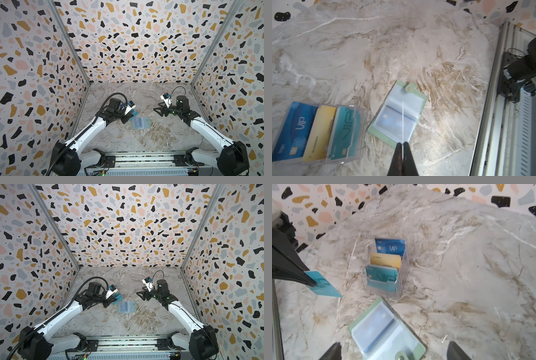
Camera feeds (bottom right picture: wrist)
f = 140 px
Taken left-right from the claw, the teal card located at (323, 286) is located 105 mm left.
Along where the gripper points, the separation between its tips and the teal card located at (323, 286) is 122 mm.
